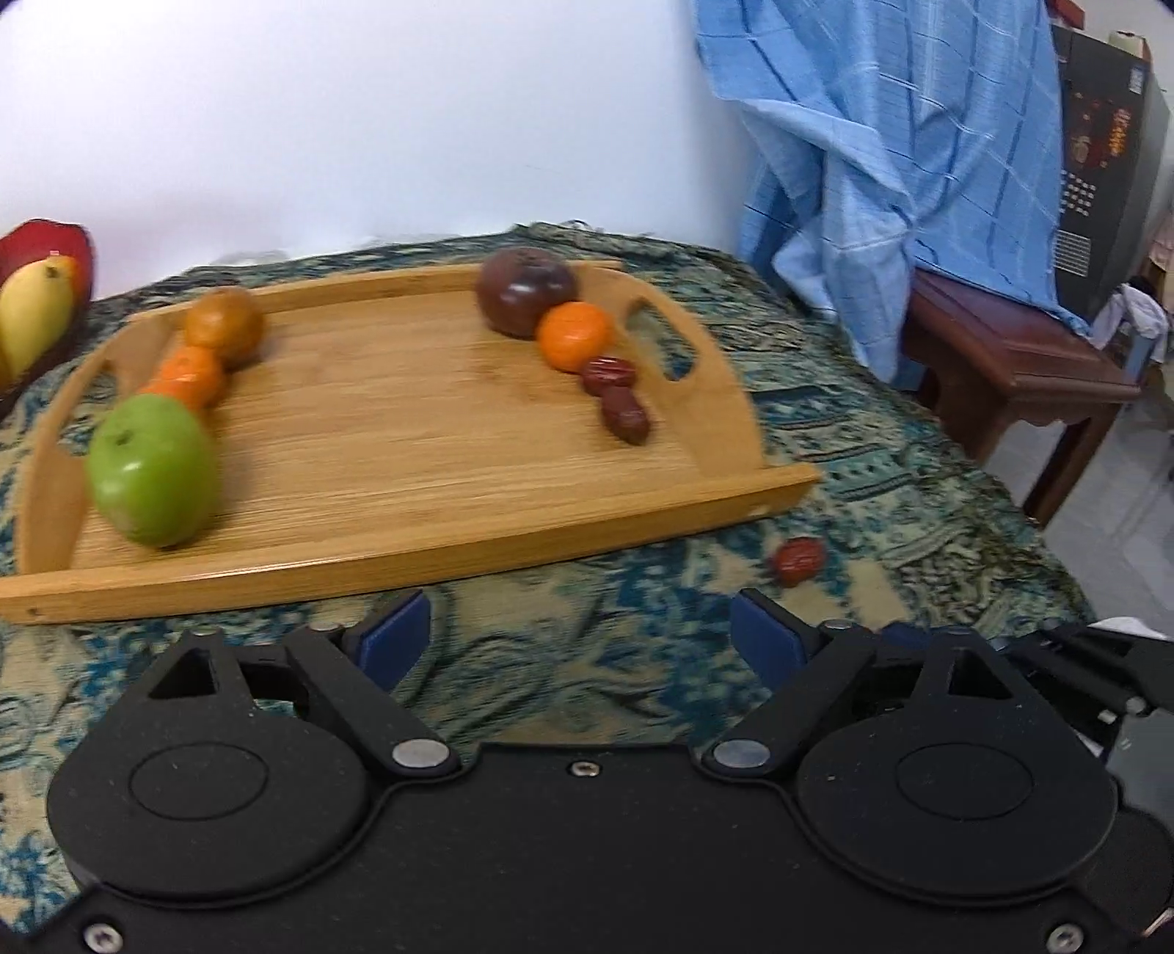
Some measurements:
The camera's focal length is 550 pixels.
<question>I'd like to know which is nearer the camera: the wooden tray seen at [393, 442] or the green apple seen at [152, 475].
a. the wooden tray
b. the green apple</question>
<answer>b</answer>
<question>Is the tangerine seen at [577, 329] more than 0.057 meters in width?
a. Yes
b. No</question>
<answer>b</answer>
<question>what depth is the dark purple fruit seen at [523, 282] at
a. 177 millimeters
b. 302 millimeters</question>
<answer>b</answer>
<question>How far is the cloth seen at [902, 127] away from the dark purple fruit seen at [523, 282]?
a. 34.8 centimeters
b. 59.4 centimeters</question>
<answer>b</answer>
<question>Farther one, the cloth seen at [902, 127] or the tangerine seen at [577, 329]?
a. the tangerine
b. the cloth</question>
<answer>b</answer>
